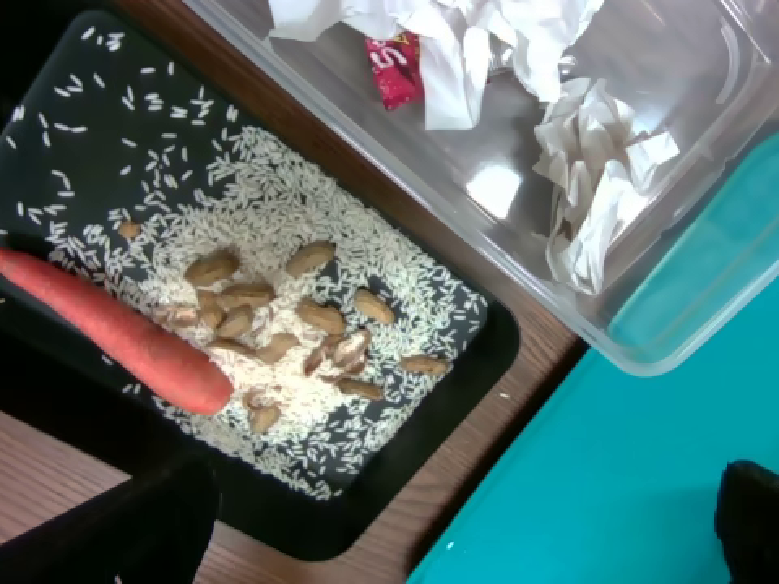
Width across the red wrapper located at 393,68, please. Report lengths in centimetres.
2.0 centimetres
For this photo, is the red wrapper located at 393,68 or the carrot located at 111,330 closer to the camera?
the red wrapper
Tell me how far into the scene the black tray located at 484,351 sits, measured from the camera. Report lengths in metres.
0.305 metres
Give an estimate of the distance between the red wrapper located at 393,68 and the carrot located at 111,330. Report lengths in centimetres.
19.0 centimetres
